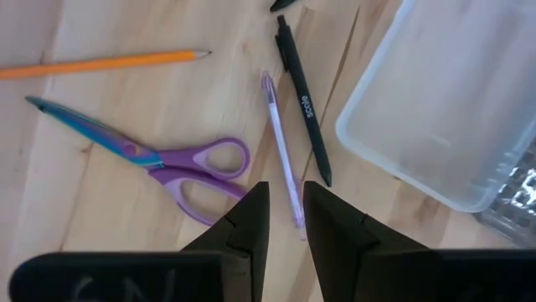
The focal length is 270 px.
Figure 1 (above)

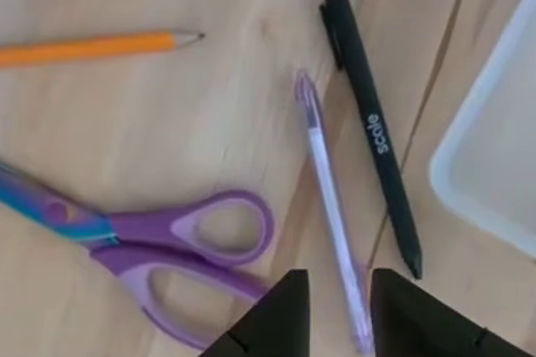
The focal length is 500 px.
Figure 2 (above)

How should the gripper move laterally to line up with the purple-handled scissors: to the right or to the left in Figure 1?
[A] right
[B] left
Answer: B
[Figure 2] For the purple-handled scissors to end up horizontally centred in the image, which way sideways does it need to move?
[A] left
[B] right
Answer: B
